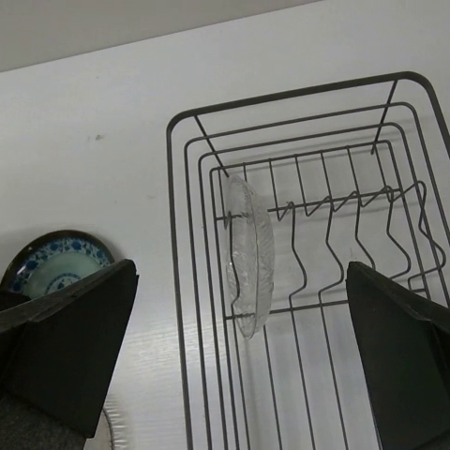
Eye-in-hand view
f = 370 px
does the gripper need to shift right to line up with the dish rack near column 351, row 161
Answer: Yes
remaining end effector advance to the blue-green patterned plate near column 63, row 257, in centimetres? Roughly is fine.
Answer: 17 cm or so.
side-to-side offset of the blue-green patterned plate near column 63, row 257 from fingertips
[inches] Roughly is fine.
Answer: For the blue-green patterned plate near column 63, row 257: 9 in to the left.
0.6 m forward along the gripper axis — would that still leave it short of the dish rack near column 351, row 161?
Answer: No
